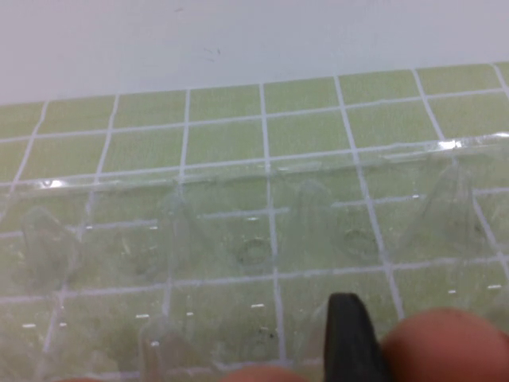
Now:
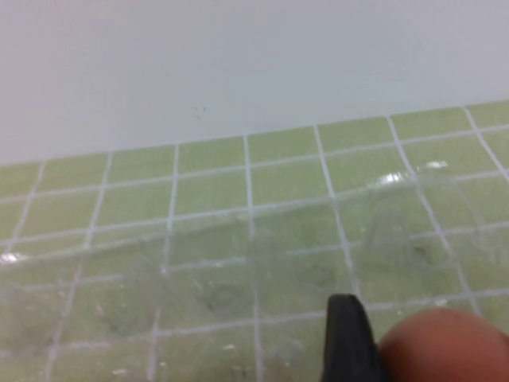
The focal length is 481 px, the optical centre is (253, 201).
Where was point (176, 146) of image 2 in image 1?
[187, 91]
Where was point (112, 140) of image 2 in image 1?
[119, 82]
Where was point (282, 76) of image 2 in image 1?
[306, 19]
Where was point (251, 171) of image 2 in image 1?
[268, 121]
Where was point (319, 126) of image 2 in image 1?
[339, 78]
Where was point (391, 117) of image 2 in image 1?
[417, 70]
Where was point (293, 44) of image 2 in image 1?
out of view
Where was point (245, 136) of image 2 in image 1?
[261, 85]
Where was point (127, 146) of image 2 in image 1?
[135, 90]
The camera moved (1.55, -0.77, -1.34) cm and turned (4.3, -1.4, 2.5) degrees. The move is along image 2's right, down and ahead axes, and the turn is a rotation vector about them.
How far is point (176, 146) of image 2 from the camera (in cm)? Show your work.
Match in image 1: (187, 91)
Lens distortion: small
Corrected for the turn = (187, 91) rotated by (-4.3, 1.4, -2.5) degrees = (196, 131)
Parallax in x = 196 − 176 = 20 px
Pixels from centre = 196 − 253 = -57 px
Depth = (focal length × move right − pixels from centre × move ahead) ÷ parallax = (481 × 1.55 − (-57) × (-1.34)) ÷ 20 = (745.55 − 76.38) ÷ 20 = 669.17 ÷ 20 = 33.5 cm
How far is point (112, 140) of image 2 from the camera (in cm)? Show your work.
Match in image 1: (119, 82)
Lens distortion: small
Corrected for the turn = (119, 82) rotated by (-4.3, 1.4, -2.5) degrees = (129, 126)
Parallax in x = 129 − 112 = 17 px
Pixels from centre = 129 − 253 = -124 px
Depth = (focal length × move right − pixels from centre × move ahead) ÷ parallax = (481 × 1.55 − (-124) × (-1.34)) ÷ 17 = (745.55 − 166.16) ÷ 17 = 579.39 ÷ 17 = 34.1 cm
